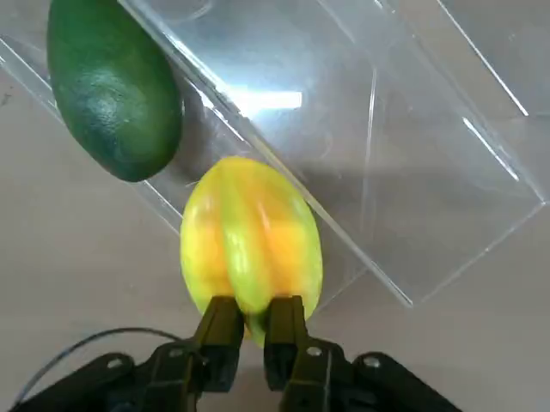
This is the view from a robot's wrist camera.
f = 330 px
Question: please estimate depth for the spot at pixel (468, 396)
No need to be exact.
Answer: 27 cm, roughly.

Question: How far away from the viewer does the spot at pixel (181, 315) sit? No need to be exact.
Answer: Its depth is about 26 cm.

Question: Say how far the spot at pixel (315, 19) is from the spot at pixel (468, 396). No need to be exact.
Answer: Around 32 cm.

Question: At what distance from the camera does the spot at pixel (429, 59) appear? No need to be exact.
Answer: 22 cm or so.

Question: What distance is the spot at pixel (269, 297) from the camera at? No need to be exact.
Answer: The depth is 14 cm.

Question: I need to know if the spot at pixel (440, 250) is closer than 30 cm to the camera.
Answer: yes

